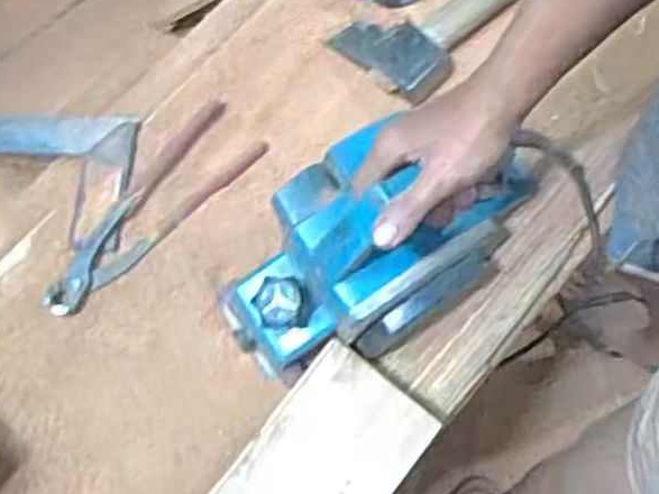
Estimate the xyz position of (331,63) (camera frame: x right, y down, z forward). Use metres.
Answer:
(0.003, -0.171, 0.754)

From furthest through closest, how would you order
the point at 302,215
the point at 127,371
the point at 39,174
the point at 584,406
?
the point at 584,406
the point at 39,174
the point at 127,371
the point at 302,215

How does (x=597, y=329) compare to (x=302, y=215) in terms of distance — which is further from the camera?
(x=597, y=329)

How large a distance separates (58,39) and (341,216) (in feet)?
1.650

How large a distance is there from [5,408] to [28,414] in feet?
0.070

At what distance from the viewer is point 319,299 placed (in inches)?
25.38

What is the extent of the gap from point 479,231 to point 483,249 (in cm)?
1.7

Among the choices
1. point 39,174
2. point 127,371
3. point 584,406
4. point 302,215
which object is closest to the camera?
point 302,215

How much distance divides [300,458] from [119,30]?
1.780 feet

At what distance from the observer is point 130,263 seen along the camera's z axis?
2.370 feet

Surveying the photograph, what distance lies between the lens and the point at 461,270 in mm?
646

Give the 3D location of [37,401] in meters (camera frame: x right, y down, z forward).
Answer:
(-0.241, 0.127, 0.708)

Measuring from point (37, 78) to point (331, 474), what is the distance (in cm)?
53.5

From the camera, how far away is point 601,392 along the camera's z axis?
130.4 cm

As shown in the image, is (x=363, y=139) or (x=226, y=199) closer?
(x=363, y=139)

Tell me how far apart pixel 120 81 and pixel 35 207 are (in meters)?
0.193

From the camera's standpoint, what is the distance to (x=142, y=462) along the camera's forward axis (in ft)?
2.227

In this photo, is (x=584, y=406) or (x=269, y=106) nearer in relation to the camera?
(x=269, y=106)

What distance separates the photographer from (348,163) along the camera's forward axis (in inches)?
25.25

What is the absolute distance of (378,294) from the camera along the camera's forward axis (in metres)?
0.617

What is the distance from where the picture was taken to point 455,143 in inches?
20.74

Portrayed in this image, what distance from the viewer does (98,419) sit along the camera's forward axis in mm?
695

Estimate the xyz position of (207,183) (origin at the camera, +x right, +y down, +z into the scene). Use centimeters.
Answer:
(-10.7, -5.7, 73.0)
